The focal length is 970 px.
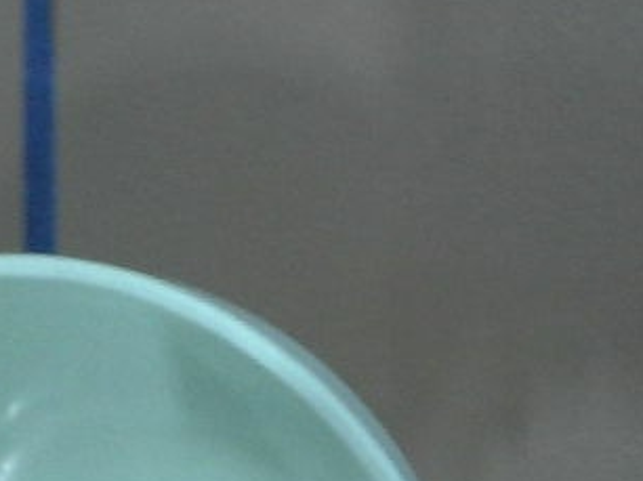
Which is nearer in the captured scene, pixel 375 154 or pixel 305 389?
pixel 305 389

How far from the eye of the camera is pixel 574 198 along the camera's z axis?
0.214m

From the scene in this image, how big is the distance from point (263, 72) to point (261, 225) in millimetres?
38

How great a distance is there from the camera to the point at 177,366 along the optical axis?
0.189m

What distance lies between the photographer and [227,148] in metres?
0.241

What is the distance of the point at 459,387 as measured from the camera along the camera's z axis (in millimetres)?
226

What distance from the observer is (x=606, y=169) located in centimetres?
21.2

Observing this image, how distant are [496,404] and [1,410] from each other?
10.5cm

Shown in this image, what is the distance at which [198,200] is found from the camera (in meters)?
0.245

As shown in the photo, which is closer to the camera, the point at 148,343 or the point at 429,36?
the point at 148,343

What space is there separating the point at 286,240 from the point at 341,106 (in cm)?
3.5

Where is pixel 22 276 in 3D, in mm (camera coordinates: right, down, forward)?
(-53, 6, 179)

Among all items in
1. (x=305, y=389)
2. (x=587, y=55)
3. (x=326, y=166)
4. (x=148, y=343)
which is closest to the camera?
(x=305, y=389)

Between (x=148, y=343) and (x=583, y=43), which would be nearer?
(x=148, y=343)

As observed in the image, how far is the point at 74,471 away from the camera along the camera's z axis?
199 mm

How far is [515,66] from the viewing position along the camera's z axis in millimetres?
216

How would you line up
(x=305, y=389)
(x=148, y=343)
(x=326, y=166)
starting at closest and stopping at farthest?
(x=305, y=389)
(x=148, y=343)
(x=326, y=166)

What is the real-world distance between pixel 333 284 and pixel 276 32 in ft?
0.206

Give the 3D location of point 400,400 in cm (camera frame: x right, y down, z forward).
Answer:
(1.9, 3.7, 23.1)

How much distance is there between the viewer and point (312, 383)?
0.167m

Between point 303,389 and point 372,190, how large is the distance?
0.074m

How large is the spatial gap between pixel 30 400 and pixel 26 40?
4.16 inches

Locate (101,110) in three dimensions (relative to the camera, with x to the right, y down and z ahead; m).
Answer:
(-0.056, -0.034, 0.252)
